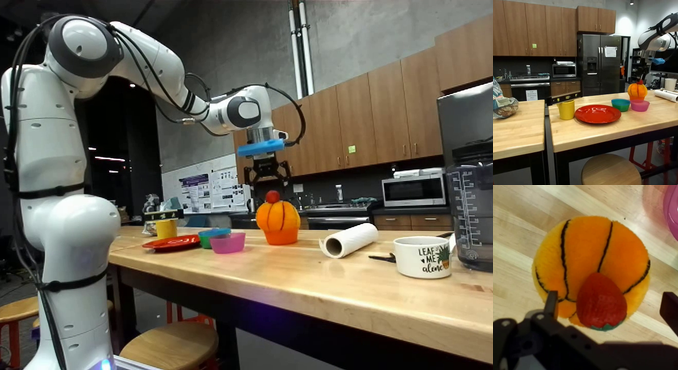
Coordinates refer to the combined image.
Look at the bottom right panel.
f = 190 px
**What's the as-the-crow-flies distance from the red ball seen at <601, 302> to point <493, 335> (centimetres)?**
8.1 centimetres

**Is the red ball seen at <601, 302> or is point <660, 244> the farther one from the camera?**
Point <660, 244>

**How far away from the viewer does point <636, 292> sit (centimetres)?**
19.2 centimetres

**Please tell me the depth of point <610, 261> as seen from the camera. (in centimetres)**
18.0 centimetres

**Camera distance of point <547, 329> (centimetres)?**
10.0 centimetres

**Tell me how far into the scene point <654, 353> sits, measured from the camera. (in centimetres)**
8.9 centimetres

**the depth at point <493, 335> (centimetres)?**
9.3 centimetres

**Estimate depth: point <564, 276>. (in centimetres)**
17.8 centimetres

